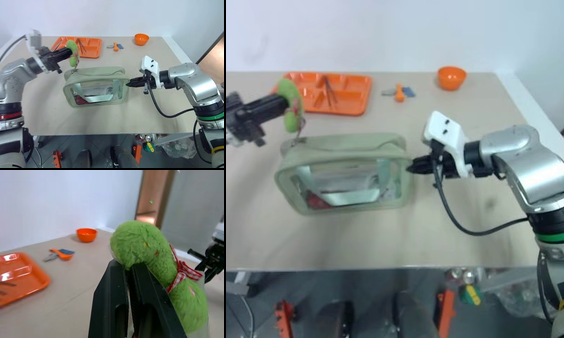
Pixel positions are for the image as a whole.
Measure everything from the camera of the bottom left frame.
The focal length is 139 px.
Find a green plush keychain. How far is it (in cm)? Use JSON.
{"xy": [153, 261], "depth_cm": 8.9}
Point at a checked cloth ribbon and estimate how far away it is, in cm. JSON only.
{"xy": [182, 270], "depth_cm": 9.9}
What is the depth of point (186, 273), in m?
0.099
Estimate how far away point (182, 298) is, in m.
0.090
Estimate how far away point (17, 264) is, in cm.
45.2
